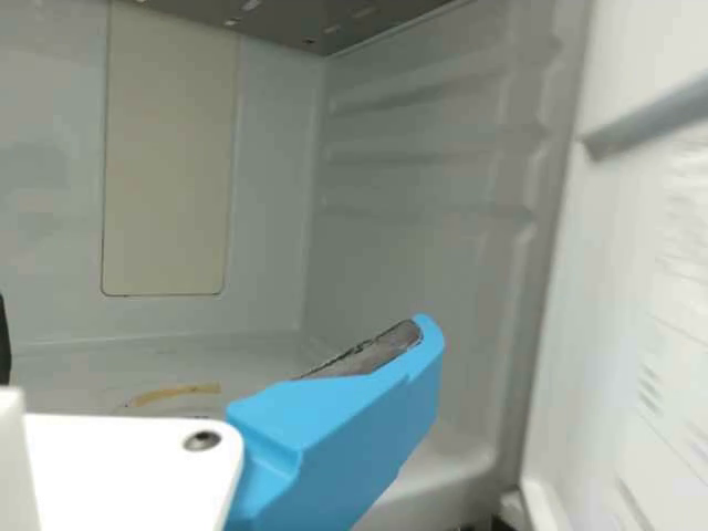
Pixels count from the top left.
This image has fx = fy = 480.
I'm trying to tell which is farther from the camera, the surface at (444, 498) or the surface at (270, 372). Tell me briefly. The surface at (270, 372) is the farther one.
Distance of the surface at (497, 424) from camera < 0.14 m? No.
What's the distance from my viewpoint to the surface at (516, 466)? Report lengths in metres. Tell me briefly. The depth is 0.29 m.
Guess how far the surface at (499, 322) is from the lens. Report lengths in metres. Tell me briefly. Roughly 0.29 m from the viewpoint.
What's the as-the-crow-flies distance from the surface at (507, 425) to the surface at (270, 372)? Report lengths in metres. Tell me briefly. About 0.22 m, straight-line.
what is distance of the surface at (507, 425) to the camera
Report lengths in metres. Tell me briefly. 0.29 m or so.
